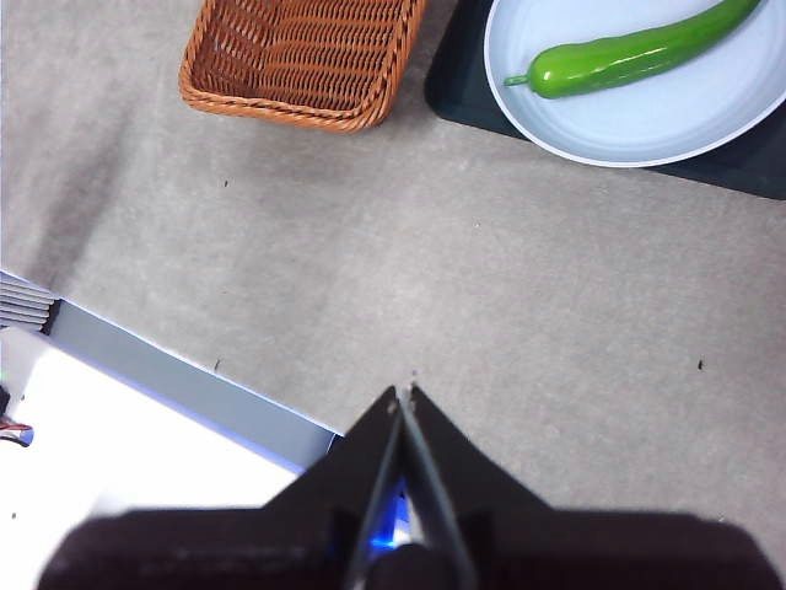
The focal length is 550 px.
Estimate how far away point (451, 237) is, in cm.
39.7
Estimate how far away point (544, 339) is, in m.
0.36
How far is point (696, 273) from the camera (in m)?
0.33
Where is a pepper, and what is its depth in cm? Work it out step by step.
Location: (571, 68)
Opposite edges: (630, 33), (642, 77)
Apparent size = √((642 − 630)² + (77 − 33)²) = 46 px
Physical size ≈ 2.7 cm
Distance = focal length × physical size / apparent size = 550 × 2.7 / 46 = 32.3 cm
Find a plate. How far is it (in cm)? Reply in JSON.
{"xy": [676, 116], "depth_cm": 34.9}
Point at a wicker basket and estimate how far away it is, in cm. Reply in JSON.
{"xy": [321, 64], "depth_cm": 45.5}
